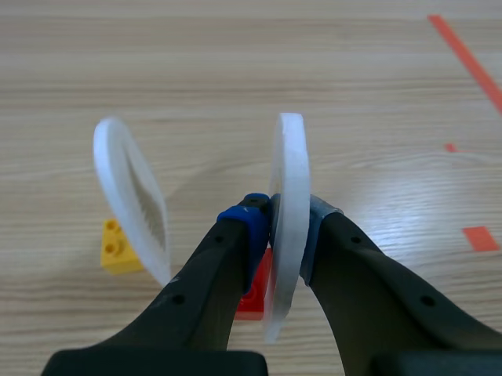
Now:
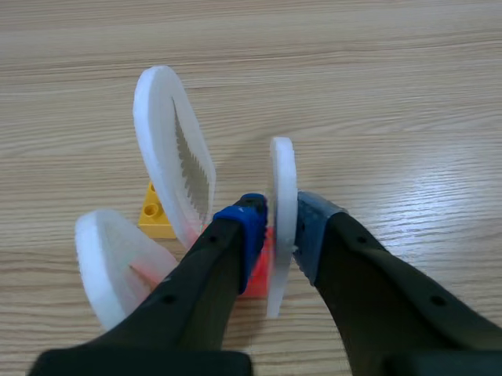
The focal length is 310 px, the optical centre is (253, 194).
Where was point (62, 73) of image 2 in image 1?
[27, 98]
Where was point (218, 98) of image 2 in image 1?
[180, 130]
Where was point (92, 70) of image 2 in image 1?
[59, 96]
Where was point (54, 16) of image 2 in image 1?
[22, 40]
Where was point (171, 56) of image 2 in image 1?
[137, 86]
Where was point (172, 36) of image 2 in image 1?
[140, 67]
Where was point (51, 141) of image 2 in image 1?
[11, 167]
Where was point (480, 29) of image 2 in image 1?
[419, 77]
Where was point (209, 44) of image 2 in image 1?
[174, 77]
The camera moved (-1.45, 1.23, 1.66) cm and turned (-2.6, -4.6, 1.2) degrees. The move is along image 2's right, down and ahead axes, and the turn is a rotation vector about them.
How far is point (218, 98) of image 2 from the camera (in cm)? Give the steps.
Match in image 1: (180, 130)
Lens distortion: small
Corrected for the turn = (180, 130) rotated by (2.6, 4.6, -1.2) degrees = (204, 118)
Disparity in y = 118 - 98 = 20 px
Pixels from centre = 118 - 194 = -76 px
Depth = (focal length · move down - pixels from centre · move ahead) / disparity = (310 · 1.23 - (-76) · 1.66) / 20 = (381.3 - (-126.16)) / 20 = 507.46 / 20 = 25.4 cm
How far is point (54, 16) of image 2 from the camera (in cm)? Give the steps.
Match in image 1: (22, 40)
Lens distortion: small
Corrected for the turn = (22, 40) rotated by (2.6, 4.6, -1.2) degrees = (51, 36)
Disparity in y = 36 - 16 = 20 px
Pixels from centre = 36 - 194 = -158 px
Depth = (focal length · move down - pixels from centre · move ahead) / disparity = (310 · 1.23 - (-158) · 1.66) / 20 = (381.3 - (-262.28)) / 20 = 643.58 / 20 = 32.2 cm
